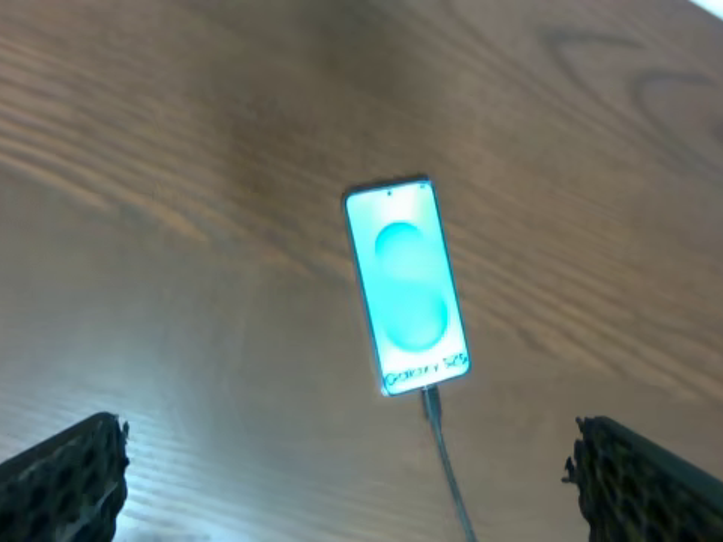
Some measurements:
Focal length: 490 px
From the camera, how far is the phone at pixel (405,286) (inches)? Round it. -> 14in
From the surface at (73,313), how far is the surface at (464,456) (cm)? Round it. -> 29cm
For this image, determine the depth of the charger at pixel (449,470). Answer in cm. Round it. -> 36cm
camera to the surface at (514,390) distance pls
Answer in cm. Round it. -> 38cm
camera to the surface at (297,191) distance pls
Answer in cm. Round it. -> 34cm
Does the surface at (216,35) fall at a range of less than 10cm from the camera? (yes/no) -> no
